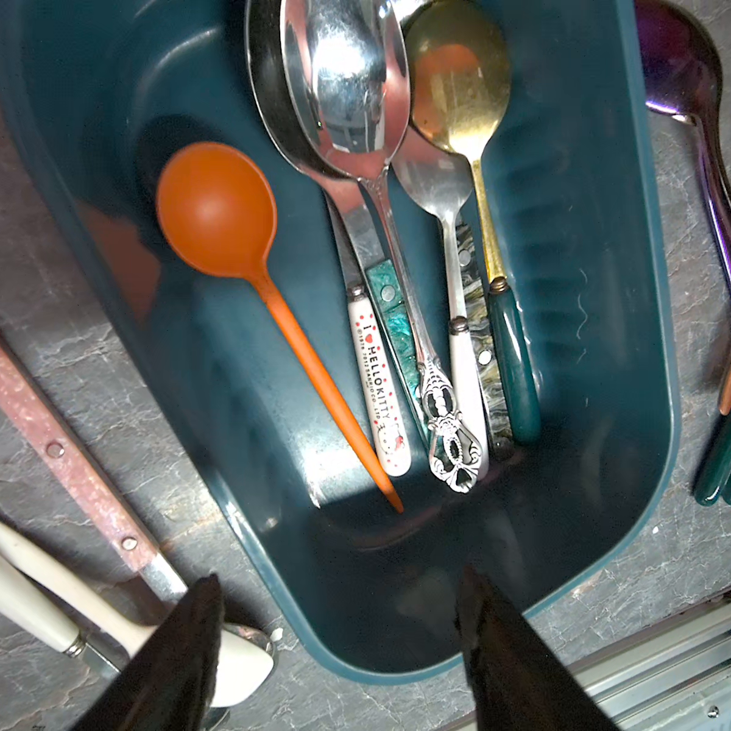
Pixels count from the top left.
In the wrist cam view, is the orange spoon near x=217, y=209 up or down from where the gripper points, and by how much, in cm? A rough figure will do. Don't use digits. Up seven centimetres
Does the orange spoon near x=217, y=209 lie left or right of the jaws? Left
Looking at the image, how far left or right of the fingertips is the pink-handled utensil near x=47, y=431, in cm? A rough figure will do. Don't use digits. Left eleven centimetres
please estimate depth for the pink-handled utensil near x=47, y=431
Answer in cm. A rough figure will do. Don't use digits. Fifteen centimetres
